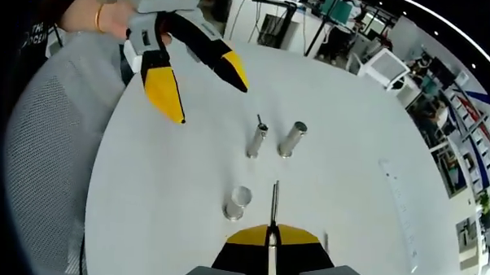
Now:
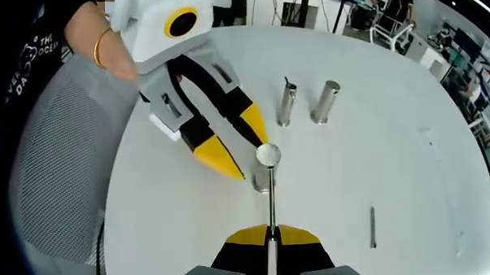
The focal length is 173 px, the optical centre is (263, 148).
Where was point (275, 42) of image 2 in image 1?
[251, 65]
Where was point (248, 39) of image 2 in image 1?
hidden
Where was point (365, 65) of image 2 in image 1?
[335, 95]
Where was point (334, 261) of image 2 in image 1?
out of view
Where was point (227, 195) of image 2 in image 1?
[200, 220]
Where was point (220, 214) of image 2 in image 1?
[194, 237]
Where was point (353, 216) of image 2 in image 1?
hidden
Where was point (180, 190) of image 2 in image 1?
[157, 213]
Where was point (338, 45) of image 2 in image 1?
[311, 73]
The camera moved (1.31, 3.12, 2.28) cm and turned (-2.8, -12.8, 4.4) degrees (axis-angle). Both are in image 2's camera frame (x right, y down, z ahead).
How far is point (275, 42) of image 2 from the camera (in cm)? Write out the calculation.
In image 1: (251, 65)
Lens distortion: too large to triangulate
Depth ≈ 38.2 cm
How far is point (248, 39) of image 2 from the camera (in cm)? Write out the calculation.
In image 1: hidden, so can't triangulate
Depth ≈ 38.5 cm
